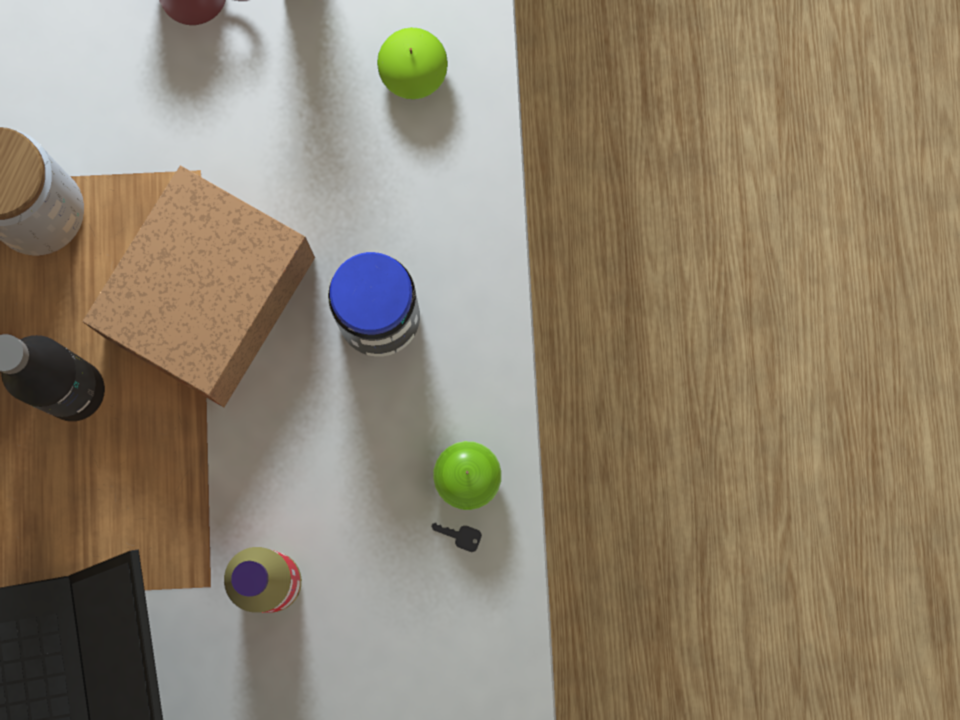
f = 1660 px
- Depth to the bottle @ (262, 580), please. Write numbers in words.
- One hundred forty centimetres
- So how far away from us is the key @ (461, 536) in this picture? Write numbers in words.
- One hundred fifty-six centimetres
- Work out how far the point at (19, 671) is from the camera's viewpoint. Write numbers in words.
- One hundred fifty-three centimetres
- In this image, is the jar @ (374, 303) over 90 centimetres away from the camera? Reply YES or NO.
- YES
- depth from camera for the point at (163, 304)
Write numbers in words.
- One hundred fifty centimetres
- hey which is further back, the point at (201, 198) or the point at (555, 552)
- The point at (555, 552)
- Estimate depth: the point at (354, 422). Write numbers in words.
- One hundred fifty-eight centimetres
